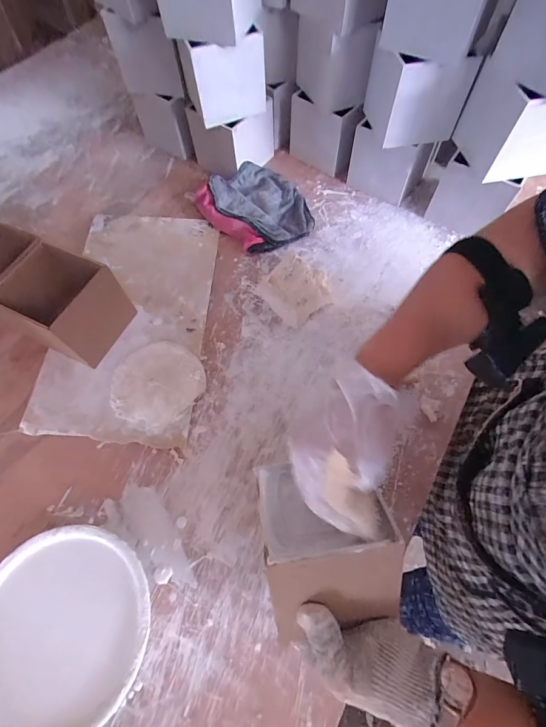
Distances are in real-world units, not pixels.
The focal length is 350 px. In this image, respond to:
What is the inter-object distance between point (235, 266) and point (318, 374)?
24.4 centimetres

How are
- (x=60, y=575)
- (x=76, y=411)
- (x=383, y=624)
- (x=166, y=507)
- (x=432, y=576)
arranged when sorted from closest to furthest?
(x=383, y=624) → (x=60, y=575) → (x=166, y=507) → (x=76, y=411) → (x=432, y=576)

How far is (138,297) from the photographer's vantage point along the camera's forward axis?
56.5 centimetres

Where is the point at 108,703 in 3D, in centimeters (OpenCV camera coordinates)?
(-14.3, 29.6, 30.2)

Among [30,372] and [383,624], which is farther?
[30,372]

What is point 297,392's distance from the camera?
47.8 cm

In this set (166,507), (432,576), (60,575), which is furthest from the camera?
(432,576)

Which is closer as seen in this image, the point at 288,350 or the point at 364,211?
the point at 288,350

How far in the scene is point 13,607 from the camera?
33.5 centimetres

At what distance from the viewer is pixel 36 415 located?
478 millimetres

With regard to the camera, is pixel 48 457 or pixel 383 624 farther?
pixel 48 457

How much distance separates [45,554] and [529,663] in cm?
43.2

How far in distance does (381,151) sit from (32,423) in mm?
681

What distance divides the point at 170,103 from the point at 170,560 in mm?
759

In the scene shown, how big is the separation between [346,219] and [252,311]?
10.29 inches

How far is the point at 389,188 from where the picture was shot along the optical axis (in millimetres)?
621

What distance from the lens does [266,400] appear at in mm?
476

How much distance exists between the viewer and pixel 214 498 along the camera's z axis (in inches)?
16.85

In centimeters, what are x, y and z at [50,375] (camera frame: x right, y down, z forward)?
(-32.3, 1.8, 50.4)

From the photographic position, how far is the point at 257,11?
60.3 centimetres

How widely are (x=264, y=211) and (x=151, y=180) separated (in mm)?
254

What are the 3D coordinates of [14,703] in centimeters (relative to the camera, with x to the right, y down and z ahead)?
(-22.5, 29.6, 30.2)

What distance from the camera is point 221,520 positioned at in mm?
416
